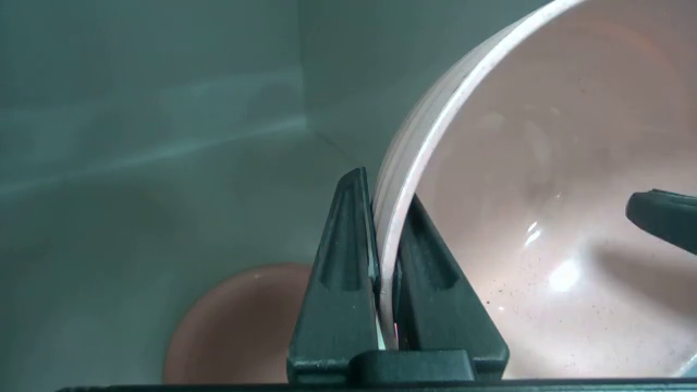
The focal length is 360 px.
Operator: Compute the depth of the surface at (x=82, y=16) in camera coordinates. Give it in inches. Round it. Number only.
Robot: 19
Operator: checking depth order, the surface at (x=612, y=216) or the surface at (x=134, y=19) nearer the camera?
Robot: surface at (x=612, y=216)
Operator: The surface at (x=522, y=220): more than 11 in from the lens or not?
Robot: no
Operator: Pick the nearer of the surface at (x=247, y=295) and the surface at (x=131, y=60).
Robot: surface at (x=247, y=295)
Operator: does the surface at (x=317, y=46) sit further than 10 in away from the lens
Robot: yes
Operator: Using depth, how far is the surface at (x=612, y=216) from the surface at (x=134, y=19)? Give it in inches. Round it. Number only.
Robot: 24
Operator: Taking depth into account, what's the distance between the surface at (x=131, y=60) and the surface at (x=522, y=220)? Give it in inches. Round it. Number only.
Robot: 23
